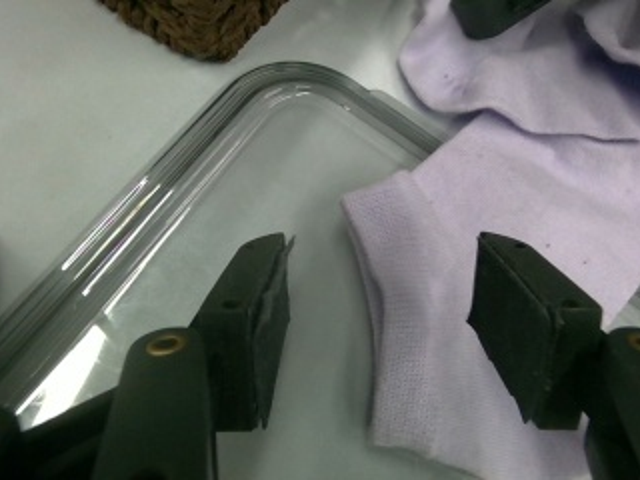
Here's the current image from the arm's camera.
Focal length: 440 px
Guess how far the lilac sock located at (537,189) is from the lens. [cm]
14 centimetres
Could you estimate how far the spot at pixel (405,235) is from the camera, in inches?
5 inches
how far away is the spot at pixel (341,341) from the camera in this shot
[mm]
123 millimetres
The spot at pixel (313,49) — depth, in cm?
15 centimetres
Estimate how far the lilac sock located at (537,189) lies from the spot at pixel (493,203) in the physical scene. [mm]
20 millimetres
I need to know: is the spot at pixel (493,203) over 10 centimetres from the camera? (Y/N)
Y
